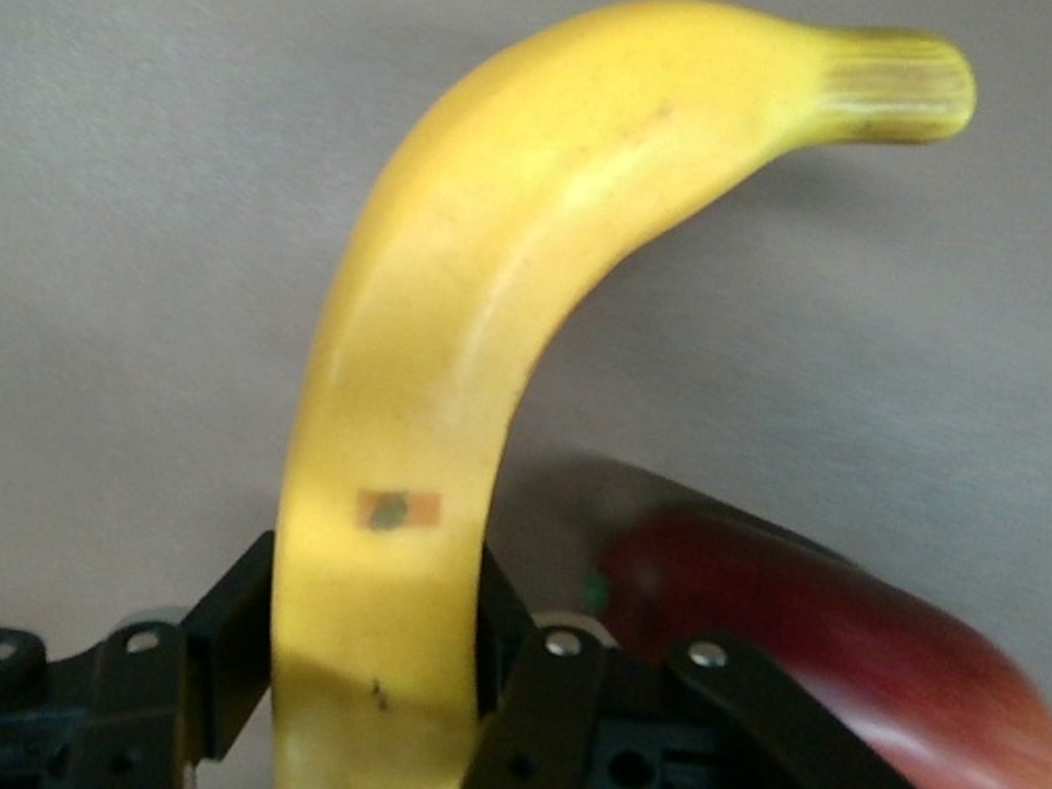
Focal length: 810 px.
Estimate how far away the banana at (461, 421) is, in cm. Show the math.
True size ≈ 12.6 cm
Edge pixels: (274, 665), (772, 19)
Apparent size = √((772 - 274)² + (665 - 19)²) = 816 px
Depth = focal length × true size / apparent size = 810 × 12.6 / 816 = 12.5 cm
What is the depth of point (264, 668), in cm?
13.8
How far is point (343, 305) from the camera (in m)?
0.12
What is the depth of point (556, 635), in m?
0.12
